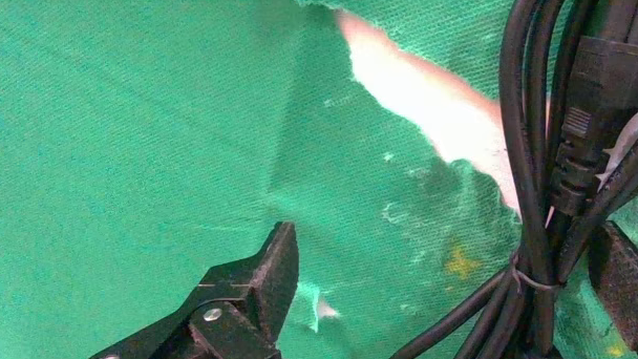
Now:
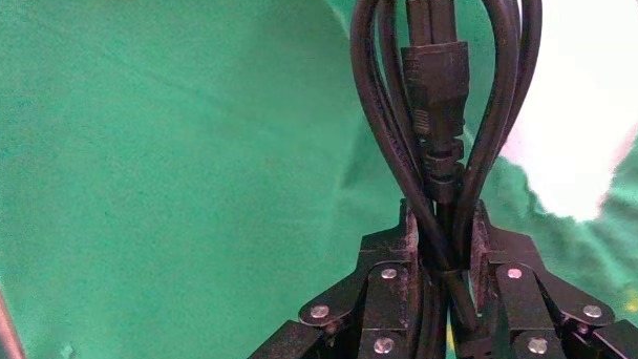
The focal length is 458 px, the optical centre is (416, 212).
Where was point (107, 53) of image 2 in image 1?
out of view
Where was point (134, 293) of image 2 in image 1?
[36, 292]
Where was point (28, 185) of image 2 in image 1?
out of view
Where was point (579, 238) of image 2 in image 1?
hidden
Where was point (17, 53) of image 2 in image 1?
out of view
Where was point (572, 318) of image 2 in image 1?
on the gripper
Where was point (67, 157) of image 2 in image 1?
out of view
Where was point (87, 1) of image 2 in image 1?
out of view
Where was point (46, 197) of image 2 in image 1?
out of view
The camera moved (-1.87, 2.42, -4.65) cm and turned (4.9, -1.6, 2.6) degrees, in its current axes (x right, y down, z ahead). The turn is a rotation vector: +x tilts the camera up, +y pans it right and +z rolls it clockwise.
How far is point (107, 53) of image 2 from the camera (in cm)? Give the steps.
Same point in image 1: out of view, so can't triangulate
Estimated depth ≈ 25.4 cm
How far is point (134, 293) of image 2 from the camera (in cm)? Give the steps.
Same point in image 1: (36, 292)
Lens distortion: small
Corrected for the turn = (36, 292) rotated by (-4.9, 1.6, -2.6) degrees = (55, 348)
Parallax in x = 55 - 134 = -79 px
Pixels from centre = 55 - 416 = -361 px
Depth = (focal length * move right - pixels from centre * move ahead) / parallax = (458 * (-1.87) - (-361) * (-4.65)) / (-79) = (-856.46 - 1678.65) / (-79) = -2535.11 / (-79) = 32.1 cm
